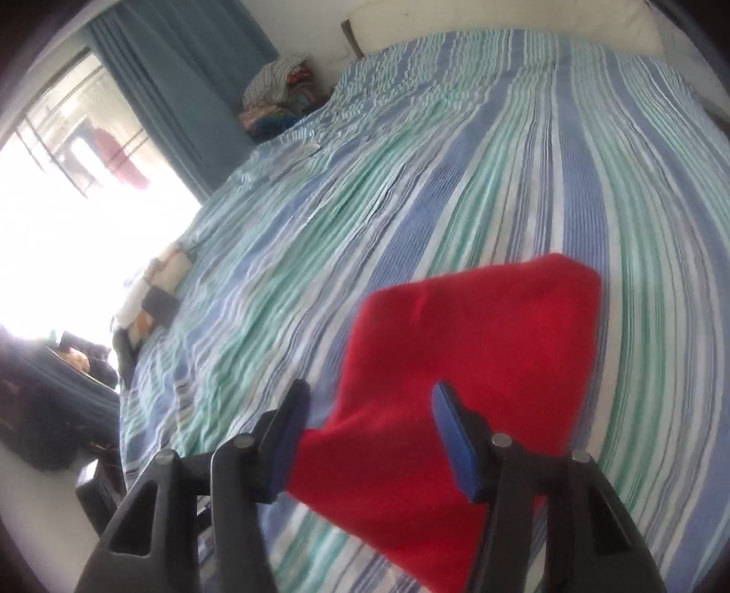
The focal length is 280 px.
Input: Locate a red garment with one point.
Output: (461,361)
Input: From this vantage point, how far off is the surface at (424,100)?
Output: Approx. 61.8 cm
